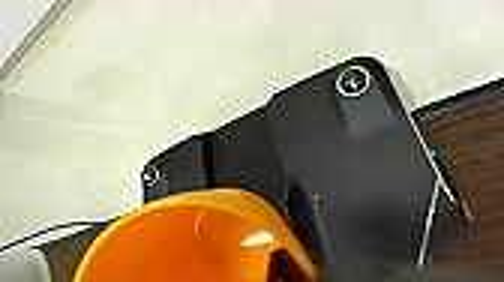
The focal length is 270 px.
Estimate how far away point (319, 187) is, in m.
0.457
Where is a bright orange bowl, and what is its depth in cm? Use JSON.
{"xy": [196, 241], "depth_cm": 16.0}
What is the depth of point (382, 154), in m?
0.421
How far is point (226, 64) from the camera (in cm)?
90.2
